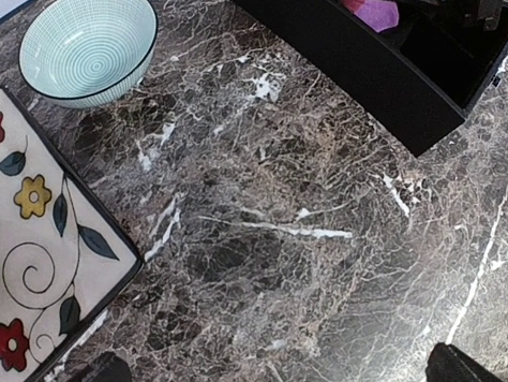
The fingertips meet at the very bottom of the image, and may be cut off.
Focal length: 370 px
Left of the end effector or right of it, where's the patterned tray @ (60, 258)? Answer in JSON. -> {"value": "left"}
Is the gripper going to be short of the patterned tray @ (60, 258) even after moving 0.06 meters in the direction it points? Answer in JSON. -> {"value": true}
